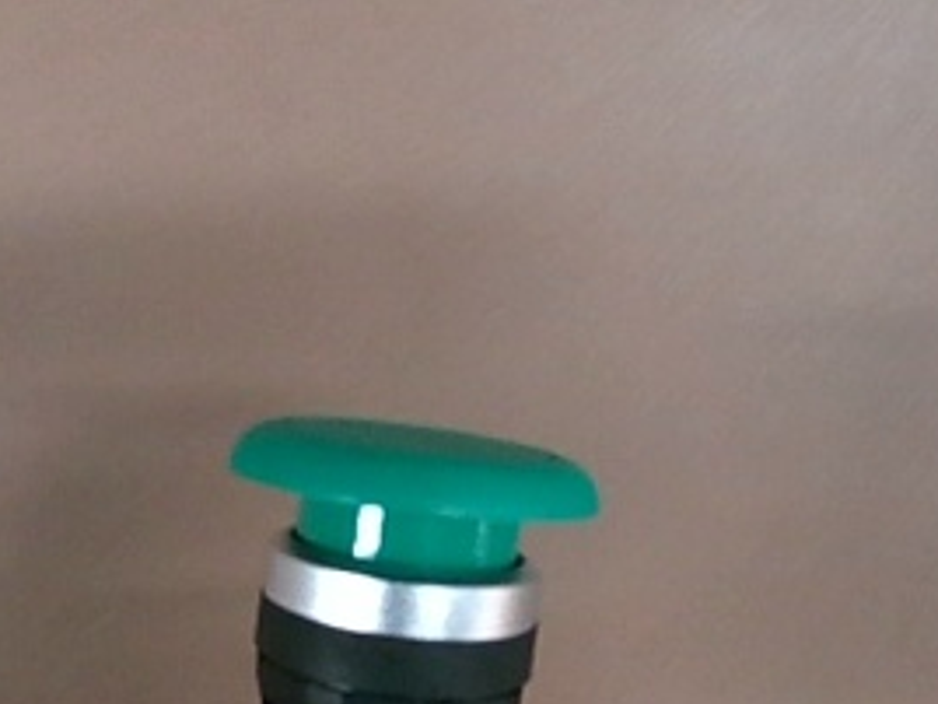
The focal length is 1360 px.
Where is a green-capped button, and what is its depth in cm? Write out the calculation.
Position in the image: (404, 499)
Opposite edges: (257, 481), (555, 521)
Size in the image = sqrt((555 - 257)**2 + (521 - 481)**2) = 301 px
Real size ~ 3.0 cm
Depth = focal length * real size / size in the image = 1360 * 3.0 / 301 = 13.6 cm
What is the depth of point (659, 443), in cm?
27.1
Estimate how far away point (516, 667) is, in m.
0.138
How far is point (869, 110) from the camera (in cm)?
25.7
